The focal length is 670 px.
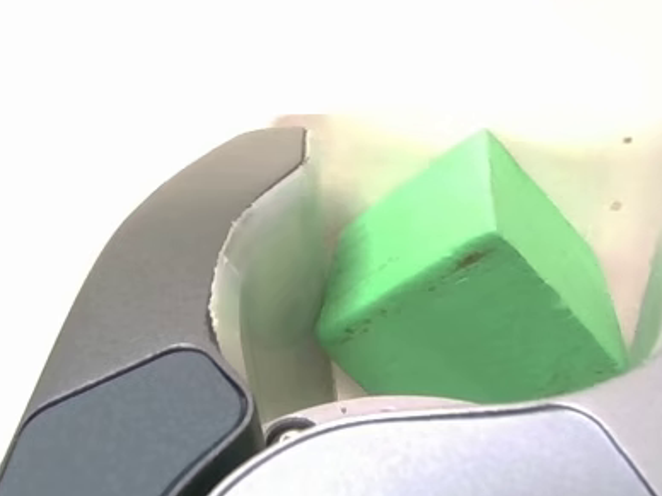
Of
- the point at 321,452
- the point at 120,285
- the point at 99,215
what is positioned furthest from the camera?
the point at 99,215

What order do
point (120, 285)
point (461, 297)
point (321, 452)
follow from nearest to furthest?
point (321, 452)
point (120, 285)
point (461, 297)

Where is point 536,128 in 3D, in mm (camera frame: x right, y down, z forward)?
(40, -24, 131)

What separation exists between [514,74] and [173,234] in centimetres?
7.4

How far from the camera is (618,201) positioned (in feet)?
0.447

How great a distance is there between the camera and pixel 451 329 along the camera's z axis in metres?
0.112

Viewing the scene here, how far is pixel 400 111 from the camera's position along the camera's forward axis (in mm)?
133

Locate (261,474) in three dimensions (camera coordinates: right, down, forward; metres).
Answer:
(-0.006, 0.020, 0.059)

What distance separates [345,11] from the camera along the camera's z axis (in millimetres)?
124

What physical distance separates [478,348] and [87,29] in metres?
0.101

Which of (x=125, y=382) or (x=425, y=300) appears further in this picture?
(x=425, y=300)

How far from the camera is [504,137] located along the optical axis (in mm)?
132

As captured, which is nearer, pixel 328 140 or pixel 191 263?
pixel 191 263

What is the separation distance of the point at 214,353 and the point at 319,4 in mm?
78

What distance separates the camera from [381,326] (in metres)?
0.114

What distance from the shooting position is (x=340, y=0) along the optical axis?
0.405 feet

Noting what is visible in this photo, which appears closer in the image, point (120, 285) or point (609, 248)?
point (120, 285)

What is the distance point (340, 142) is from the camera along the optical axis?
5.49 inches

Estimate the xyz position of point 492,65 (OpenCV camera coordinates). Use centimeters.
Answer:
(3.1, -3.5, 12.5)

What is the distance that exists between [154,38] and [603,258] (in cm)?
10.5

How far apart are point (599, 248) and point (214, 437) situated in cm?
10.4

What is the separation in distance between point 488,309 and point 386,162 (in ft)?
0.146

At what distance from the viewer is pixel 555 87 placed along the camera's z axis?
125 mm
